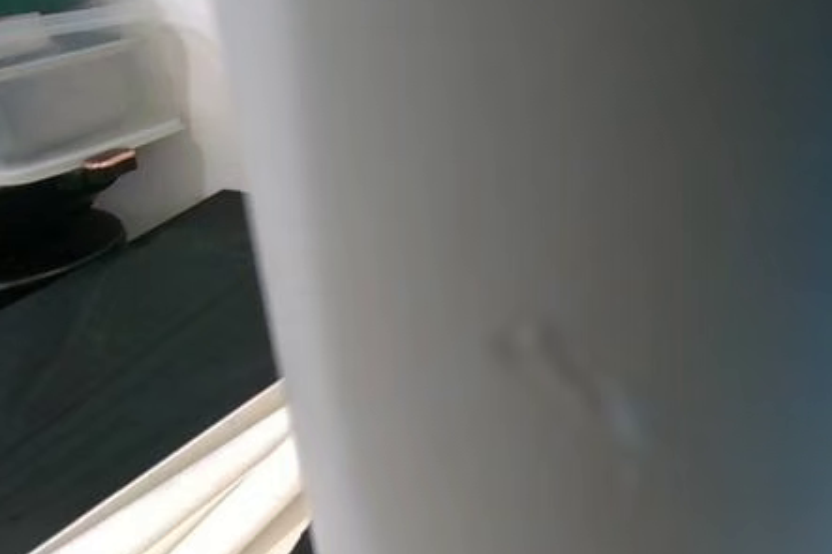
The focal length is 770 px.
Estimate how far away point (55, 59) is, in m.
0.69
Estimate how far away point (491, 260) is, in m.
0.05
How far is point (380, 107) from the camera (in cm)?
4.9
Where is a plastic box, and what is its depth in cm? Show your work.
Location: (2, 102)
Edge pixels: (16, 17), (33, 179)
Apparent size = √((33 - 16)² + (179 - 17)²) = 163 px
True size ≈ 13.9 cm
Depth = focal length × true size / apparent size = 770 × 13.9 / 163 = 65.7 cm
